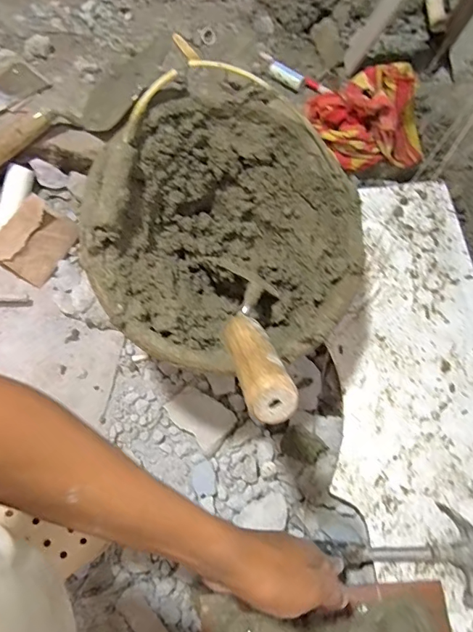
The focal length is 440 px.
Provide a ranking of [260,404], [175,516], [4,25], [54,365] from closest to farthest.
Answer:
[260,404], [175,516], [54,365], [4,25]

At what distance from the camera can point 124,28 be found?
0.681 m

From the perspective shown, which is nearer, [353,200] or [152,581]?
[353,200]

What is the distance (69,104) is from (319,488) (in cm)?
60.4

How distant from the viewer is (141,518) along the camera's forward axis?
0.995ft

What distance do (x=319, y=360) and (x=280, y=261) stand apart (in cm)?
16.7

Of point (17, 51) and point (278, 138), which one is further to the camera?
point (17, 51)

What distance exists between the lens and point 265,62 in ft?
2.248

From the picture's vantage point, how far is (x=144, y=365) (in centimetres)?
58.6

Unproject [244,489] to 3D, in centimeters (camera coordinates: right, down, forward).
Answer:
(0.9, 20.9, 52.8)

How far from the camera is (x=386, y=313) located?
57.3cm

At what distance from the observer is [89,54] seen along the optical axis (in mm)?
659

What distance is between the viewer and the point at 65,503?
0.943 ft

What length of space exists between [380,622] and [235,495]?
0.631ft

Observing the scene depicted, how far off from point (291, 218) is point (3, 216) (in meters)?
0.406

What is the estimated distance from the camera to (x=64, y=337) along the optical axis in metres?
0.578

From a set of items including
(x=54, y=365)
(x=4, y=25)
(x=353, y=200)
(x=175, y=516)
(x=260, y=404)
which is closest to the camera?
(x=260, y=404)

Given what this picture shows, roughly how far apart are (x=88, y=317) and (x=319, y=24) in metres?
0.596

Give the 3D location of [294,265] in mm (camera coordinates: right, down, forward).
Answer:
(63, -54, 468)

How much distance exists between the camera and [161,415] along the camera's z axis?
0.564 m

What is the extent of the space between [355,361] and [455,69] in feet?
1.529

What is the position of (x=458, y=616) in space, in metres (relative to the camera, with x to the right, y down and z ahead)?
(0.229, 0.310, 0.451)

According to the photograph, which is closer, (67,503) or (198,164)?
(67,503)
